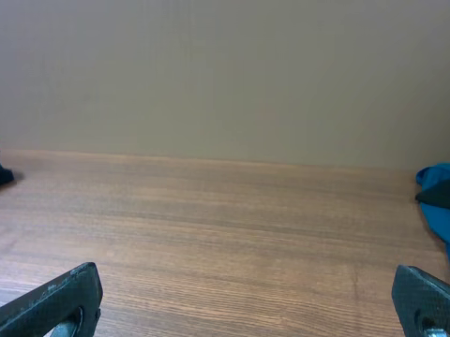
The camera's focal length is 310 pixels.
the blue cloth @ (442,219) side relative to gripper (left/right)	right
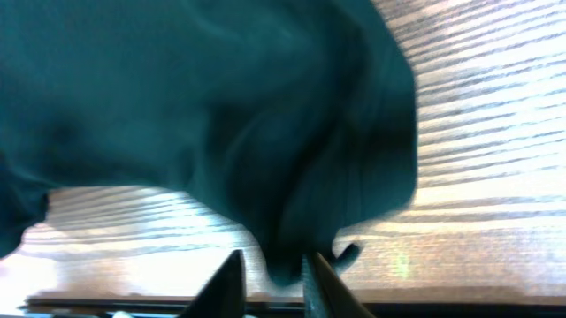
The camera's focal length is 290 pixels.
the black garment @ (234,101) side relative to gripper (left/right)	left
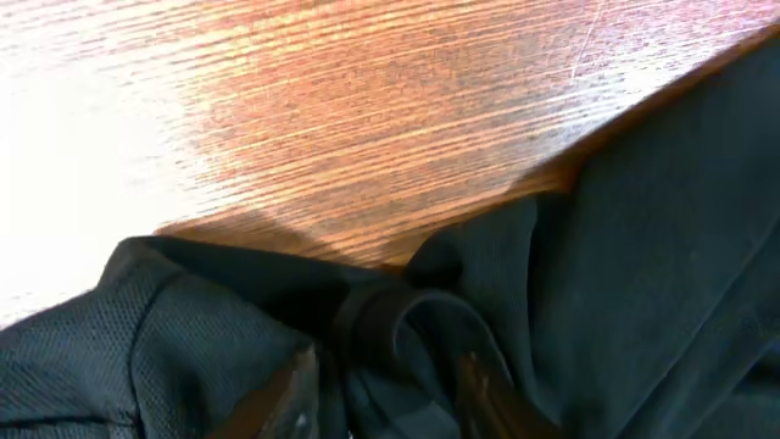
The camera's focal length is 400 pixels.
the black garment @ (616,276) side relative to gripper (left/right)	right
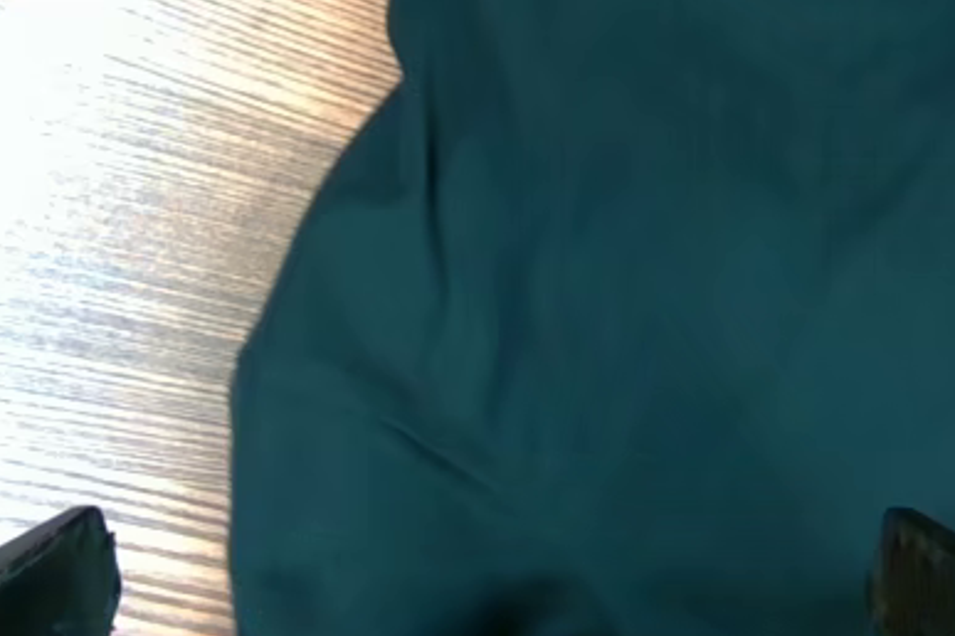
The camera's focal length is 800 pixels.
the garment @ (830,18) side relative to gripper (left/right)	right
